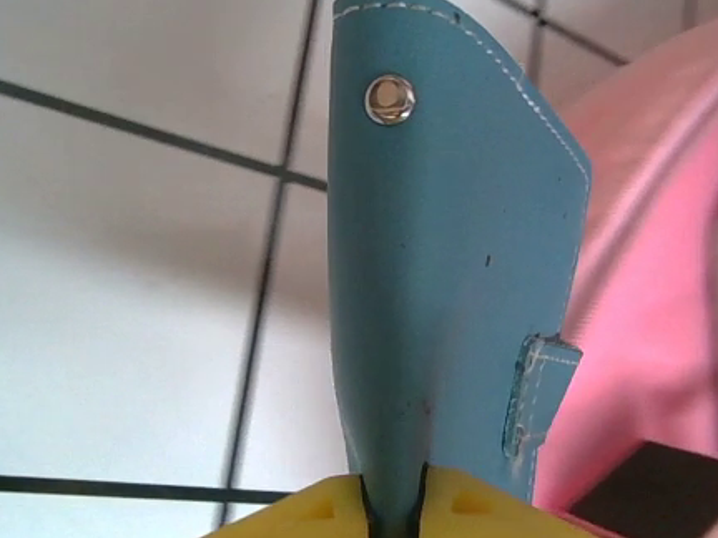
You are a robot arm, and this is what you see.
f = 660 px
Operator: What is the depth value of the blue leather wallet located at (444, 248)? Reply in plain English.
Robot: 90 mm from the camera.
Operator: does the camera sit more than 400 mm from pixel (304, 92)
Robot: no
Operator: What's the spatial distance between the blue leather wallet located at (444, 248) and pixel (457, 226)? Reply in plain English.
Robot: Approximately 4 mm.
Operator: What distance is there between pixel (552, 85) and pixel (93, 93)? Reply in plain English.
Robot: 183 mm
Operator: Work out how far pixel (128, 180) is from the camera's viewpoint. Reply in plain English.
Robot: 188 mm from the camera.
